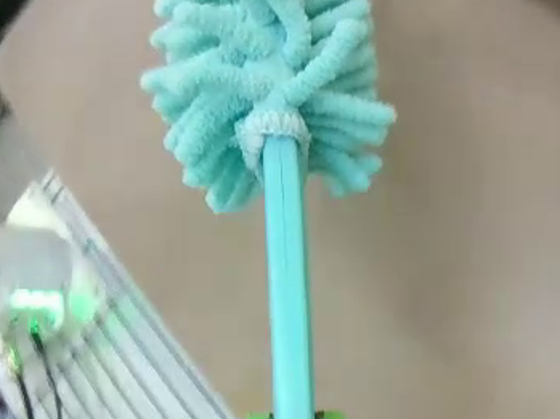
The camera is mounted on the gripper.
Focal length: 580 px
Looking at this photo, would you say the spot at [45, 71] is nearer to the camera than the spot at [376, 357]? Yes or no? no
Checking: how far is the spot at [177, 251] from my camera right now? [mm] 506 mm
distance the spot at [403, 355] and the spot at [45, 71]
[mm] 526 mm
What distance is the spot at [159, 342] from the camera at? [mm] 660 mm
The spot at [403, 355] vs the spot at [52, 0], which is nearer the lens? the spot at [403, 355]
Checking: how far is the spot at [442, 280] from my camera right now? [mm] 404 mm
